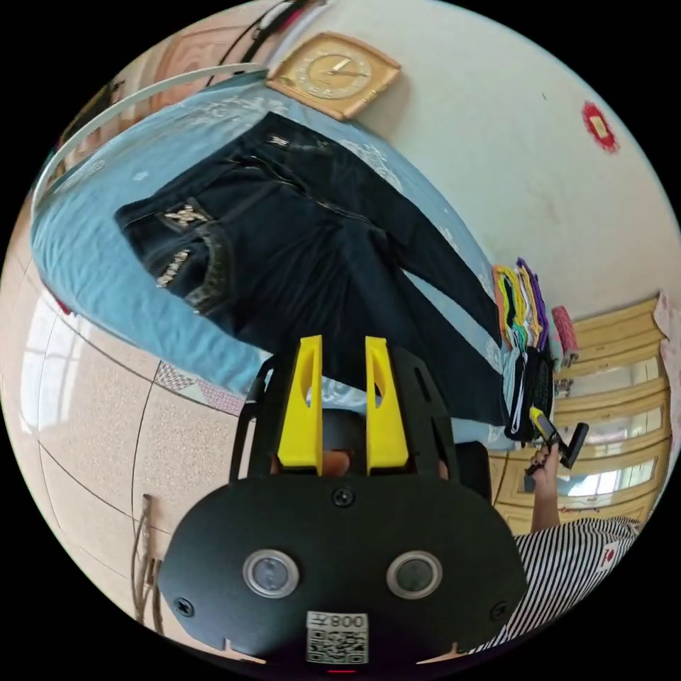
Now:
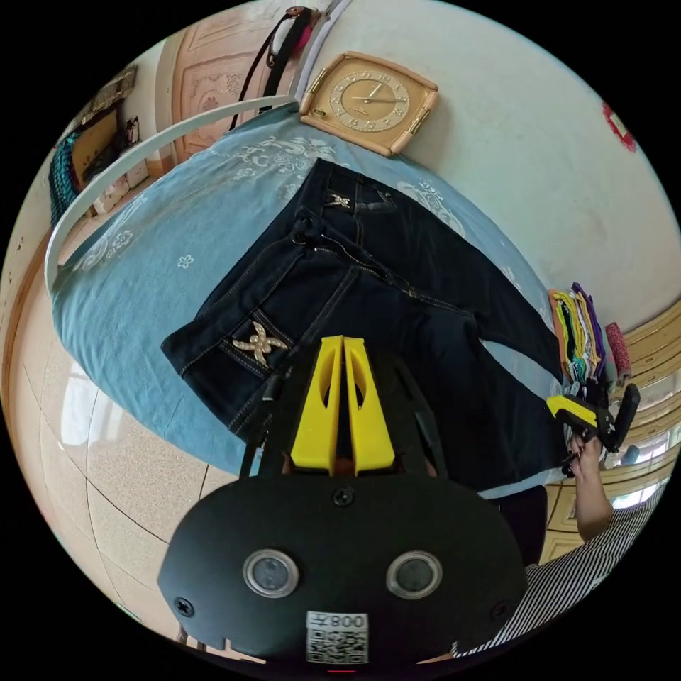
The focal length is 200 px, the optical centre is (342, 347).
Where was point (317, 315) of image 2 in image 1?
[231, 204]
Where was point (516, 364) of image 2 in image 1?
[444, 306]
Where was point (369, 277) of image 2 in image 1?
[288, 188]
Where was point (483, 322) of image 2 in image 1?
[399, 248]
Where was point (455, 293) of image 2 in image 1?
[373, 219]
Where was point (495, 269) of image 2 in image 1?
[428, 221]
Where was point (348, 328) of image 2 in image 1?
[255, 214]
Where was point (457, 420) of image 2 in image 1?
[360, 312]
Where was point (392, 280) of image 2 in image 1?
[306, 193]
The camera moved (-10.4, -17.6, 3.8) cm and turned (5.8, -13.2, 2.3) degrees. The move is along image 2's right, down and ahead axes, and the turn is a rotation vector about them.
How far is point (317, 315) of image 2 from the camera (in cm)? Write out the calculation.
In image 1: (231, 204)
Lens distortion: too large to triangulate
Depth ≈ 30.6 cm
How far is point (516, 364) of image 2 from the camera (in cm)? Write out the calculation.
In image 1: (444, 306)
Lens distortion: too large to triangulate
Depth ≈ 52.5 cm
